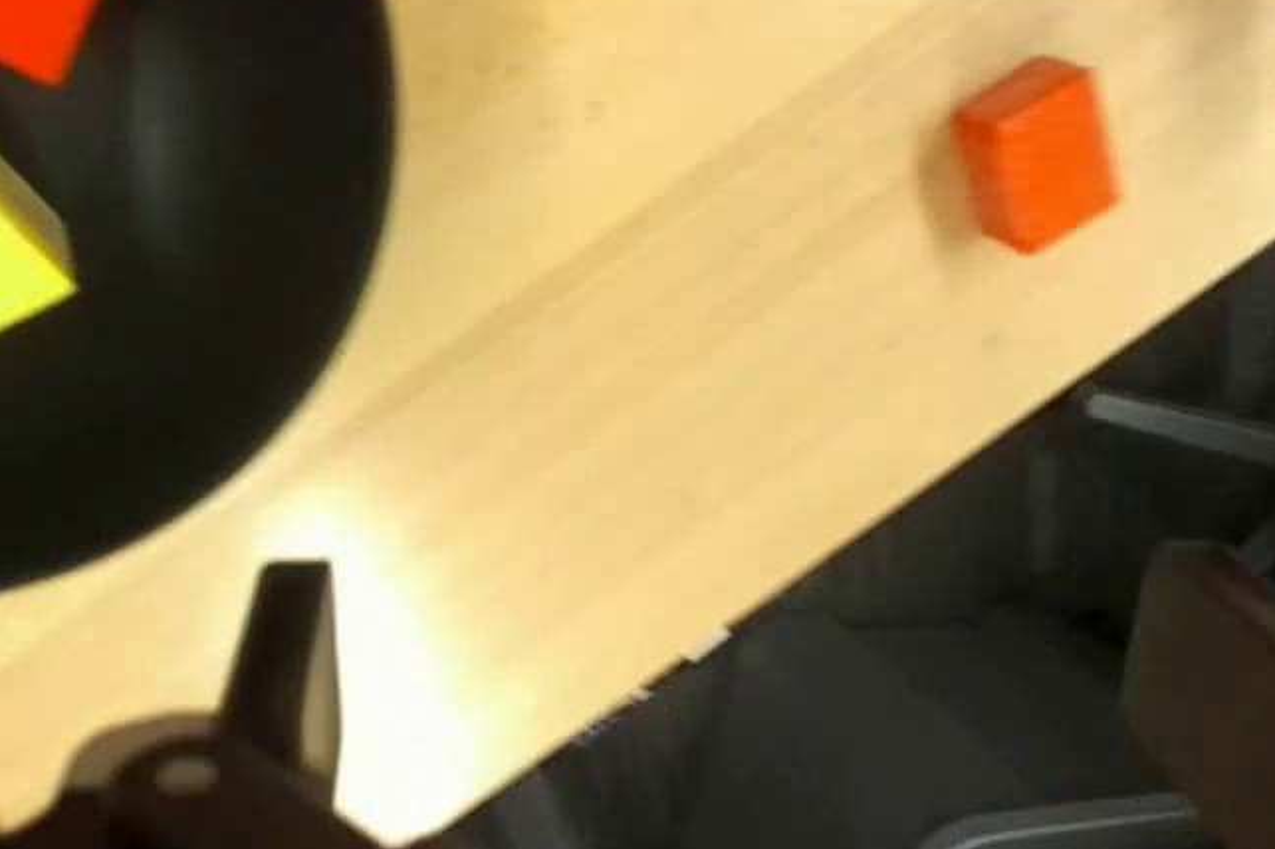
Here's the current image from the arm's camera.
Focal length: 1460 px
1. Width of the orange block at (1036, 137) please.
1.3 inches
